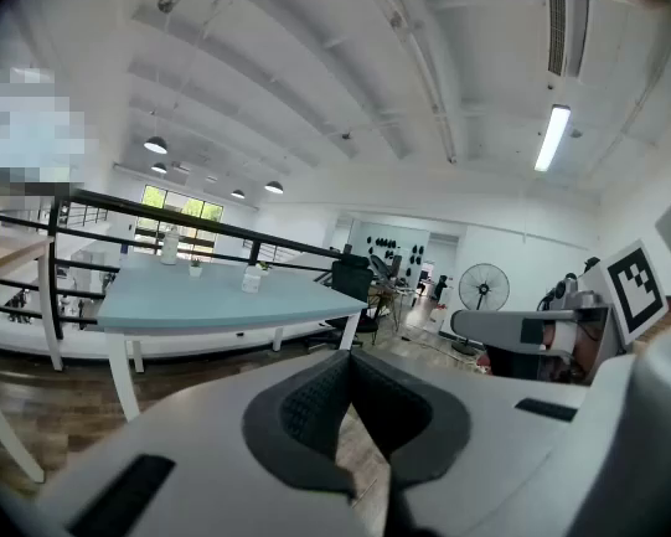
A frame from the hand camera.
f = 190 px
distance from camera to the spot at x=210, y=191? Answer in feet. Number only. -> 18.8
How far from the camera would you say the spot at x=355, y=289 is? Answer in feet. Number only. -> 7.0
how much further is the spot at x=452, y=247 than the spot at x=399, y=339 from the cam
Answer in feet. Number only. -> 7.2
Give the depth of the spot at x=481, y=155 relative to the camera. Answer in feet. Number only. -> 8.6
Estimate depth: the spot at x=398, y=154. Answer in feet. Number only. -> 12.0
